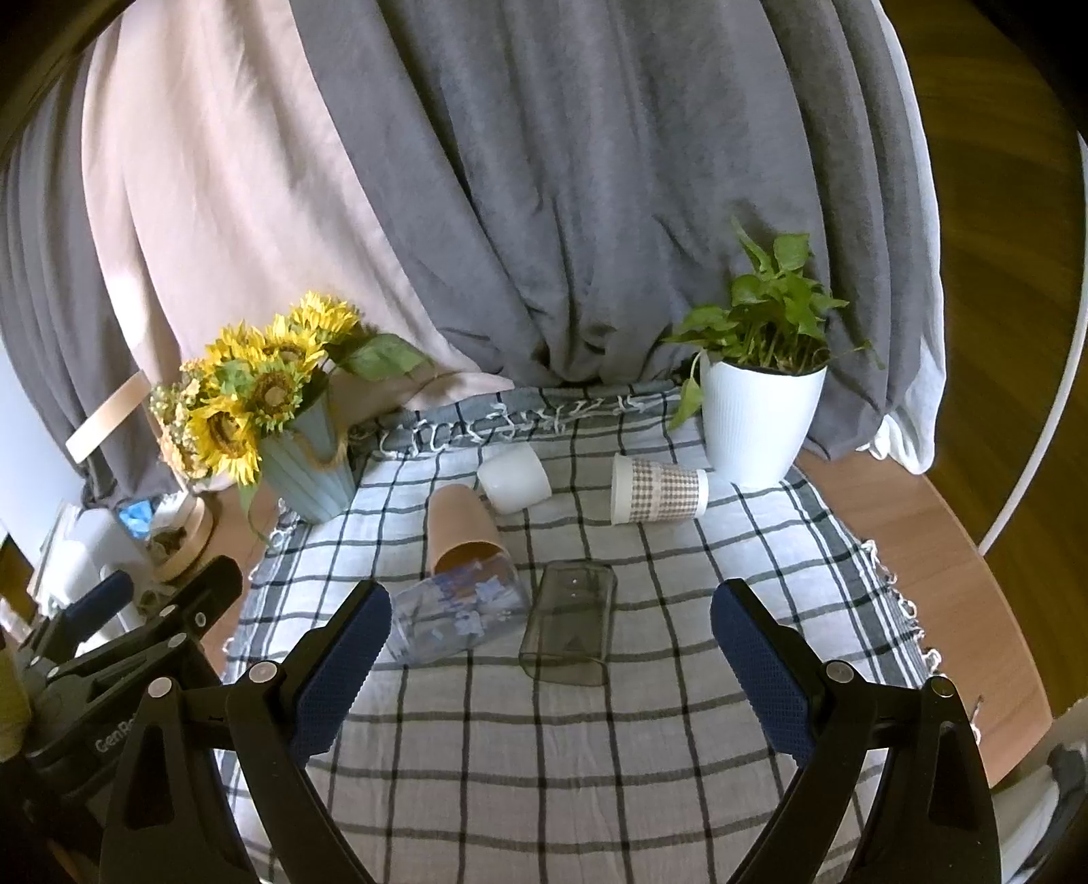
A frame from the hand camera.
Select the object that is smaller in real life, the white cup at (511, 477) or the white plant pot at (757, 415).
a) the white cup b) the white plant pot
a)
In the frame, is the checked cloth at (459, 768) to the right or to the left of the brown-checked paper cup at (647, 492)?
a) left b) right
a)
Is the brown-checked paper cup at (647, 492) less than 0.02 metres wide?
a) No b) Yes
a)
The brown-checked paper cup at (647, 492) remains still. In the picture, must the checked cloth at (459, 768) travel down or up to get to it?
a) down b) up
b)
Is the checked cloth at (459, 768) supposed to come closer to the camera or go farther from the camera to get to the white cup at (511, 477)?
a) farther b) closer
a)
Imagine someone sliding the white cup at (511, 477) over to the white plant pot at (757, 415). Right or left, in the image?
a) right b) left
a)
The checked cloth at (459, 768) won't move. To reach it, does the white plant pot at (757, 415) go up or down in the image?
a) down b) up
a)
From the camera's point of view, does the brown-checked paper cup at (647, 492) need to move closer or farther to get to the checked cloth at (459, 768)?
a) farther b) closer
b)
